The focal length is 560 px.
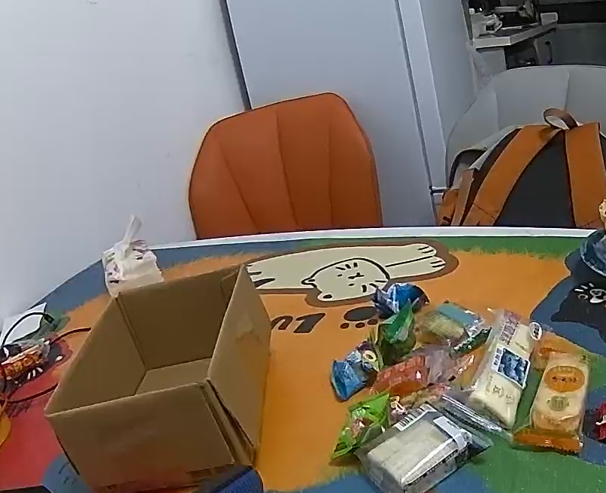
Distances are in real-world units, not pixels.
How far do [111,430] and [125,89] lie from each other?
1011 millimetres

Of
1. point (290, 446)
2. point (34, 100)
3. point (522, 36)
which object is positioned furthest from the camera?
point (522, 36)

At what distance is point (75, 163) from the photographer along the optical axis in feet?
3.716

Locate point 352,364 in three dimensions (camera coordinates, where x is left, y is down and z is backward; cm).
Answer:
(-4.3, 10.3, -48.4)

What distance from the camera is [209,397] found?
0.388 m

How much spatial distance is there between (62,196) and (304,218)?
1.998 ft

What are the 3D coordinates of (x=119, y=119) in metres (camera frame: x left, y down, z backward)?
(0.428, -0.296, -1.224)

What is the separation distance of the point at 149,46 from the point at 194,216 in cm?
44.3

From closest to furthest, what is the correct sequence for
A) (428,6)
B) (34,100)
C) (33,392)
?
(33,392) < (34,100) < (428,6)

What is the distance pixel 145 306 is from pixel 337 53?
38.65 inches

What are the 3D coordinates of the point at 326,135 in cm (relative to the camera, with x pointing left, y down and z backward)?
(-5.1, -27.2, -136.3)

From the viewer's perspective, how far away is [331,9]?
1.324 m

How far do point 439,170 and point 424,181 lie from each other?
1.96 inches

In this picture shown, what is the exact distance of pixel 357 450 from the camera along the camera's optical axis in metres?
0.392

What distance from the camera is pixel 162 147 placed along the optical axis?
133.5 cm

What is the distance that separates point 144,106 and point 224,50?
0.334 m

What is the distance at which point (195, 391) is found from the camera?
1.252ft

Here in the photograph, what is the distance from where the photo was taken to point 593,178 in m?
0.859

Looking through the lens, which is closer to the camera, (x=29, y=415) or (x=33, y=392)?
(x=29, y=415)

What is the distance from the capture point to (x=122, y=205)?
1.238 m

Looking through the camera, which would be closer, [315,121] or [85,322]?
[85,322]

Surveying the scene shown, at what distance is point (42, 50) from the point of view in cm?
104.1

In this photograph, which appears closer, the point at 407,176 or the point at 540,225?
the point at 540,225
